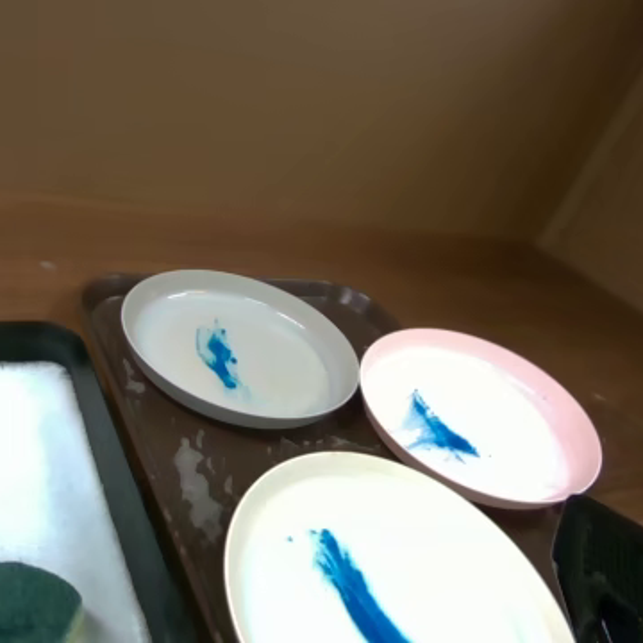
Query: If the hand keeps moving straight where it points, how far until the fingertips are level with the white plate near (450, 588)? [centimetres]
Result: About 14.8 centimetres
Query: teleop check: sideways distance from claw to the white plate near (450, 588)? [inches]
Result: 3.9 inches right
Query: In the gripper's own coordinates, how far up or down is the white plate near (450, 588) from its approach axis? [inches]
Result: 7.7 inches down
